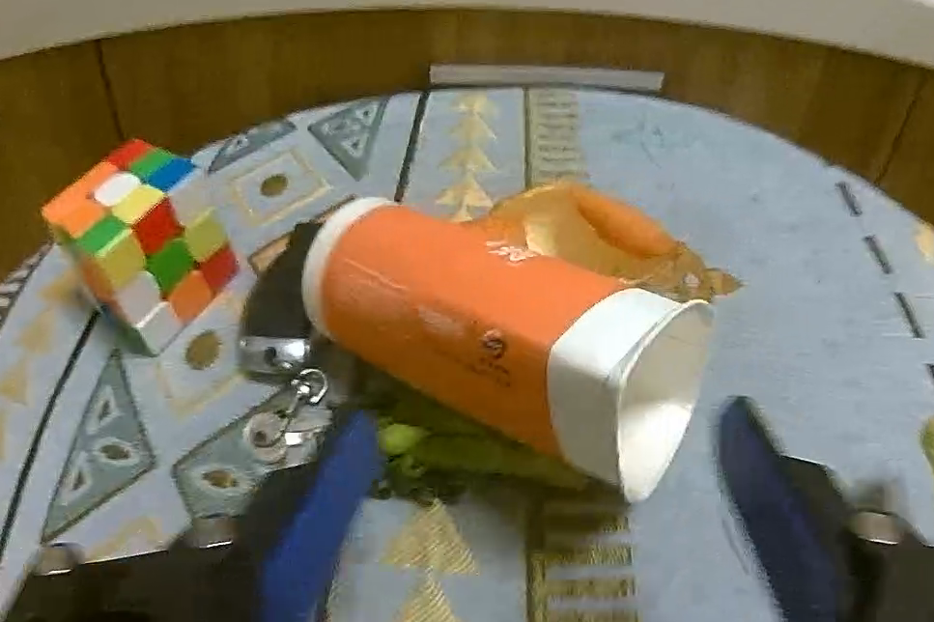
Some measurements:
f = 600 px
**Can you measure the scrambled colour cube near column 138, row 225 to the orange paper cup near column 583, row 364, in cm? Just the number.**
15.9

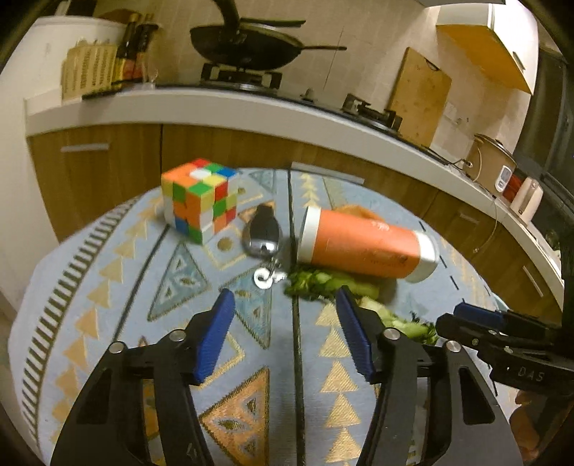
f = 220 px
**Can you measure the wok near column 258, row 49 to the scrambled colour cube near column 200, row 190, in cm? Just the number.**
43.7

